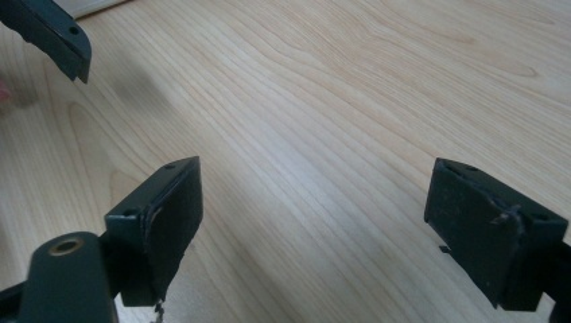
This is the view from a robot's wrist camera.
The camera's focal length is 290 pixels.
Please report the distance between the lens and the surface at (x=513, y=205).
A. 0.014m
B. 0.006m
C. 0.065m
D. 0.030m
C. 0.065m
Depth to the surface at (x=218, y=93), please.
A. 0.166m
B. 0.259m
A. 0.166m
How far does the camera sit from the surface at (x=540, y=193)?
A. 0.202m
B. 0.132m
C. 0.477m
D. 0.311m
B. 0.132m
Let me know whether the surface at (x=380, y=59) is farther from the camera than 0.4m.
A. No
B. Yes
A. No
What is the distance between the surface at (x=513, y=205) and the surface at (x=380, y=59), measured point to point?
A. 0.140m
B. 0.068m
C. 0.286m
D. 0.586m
A. 0.140m
